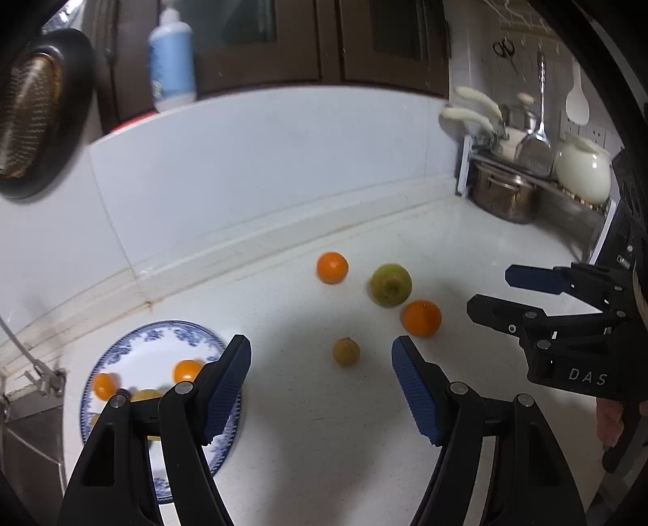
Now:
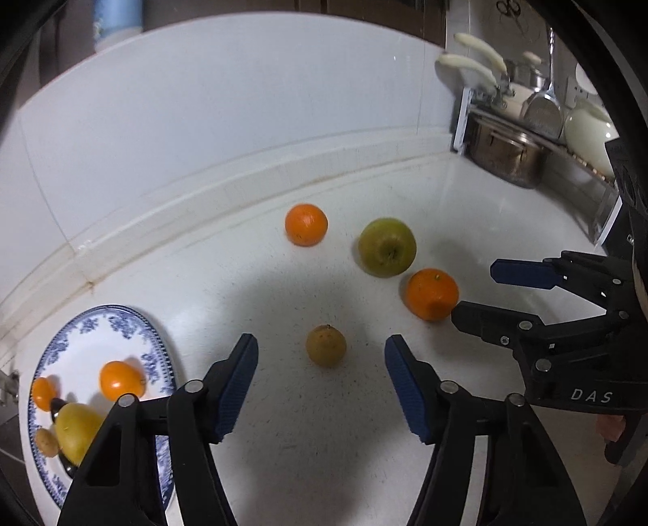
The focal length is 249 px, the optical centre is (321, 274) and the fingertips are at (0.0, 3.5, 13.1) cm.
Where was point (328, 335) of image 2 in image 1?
[347, 343]
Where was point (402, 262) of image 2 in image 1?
[401, 296]
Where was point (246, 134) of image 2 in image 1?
[284, 192]
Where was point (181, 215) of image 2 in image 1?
[231, 254]
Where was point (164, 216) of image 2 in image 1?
[218, 254]
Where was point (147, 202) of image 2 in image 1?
[204, 242]
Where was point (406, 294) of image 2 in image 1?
[404, 319]
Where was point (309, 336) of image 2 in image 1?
[334, 345]
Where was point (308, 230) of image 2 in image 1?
[334, 272]
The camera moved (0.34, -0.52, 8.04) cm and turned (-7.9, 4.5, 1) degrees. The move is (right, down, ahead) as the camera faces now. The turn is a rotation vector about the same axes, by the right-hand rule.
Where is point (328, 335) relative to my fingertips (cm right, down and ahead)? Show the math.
Match in image 1: (347, 343)
Lens distortion: small
Without the rotation = (347, 343) rotated by (7.9, -4.5, -1) degrees = (328, 307)
Parallax in y = 307 − 335 = -28 px
Pixels from centre = 307 − 274 = 33 px
Depth = (focal length × move down − pixels from centre × move ahead) / parallax = (249 × (-0.52) − 33 × 8.04) / (-28) = (-129.48 − 265.32) / (-28) = -394.8 / (-28) = 14.1 cm
Right of the camera = (x − centre x) × depth / focal length = (328 − 321) × 14.1 / 249 = 0.4 cm
Down from the camera = (y − centre y) × depth / focal length = (335 − 274) × 14.1 / 249 = 3.5 cm
Offset = (right, down, depth) − fingertips = (0.4, 3.5, 14.1) − (0.0, 3.5, 13.1) = (0.4, 0.0, 1.0) cm
Between the fingers? maybe
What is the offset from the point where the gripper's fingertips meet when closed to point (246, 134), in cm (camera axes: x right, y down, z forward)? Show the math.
Match in image 1: (284, 192)
Lens distortion: too large to triangulate
Estimated depth ≈ 24.8 cm
Right of the camera ≈ -8.7 cm
Down from the camera ≈ -16.3 cm
Offset = (right, down, depth) − fingertips = (-8.7, -16.3, 24.8) − (0.0, 3.5, 13.1) = (-8.7, -19.8, 11.7) cm
Between the fingers? no
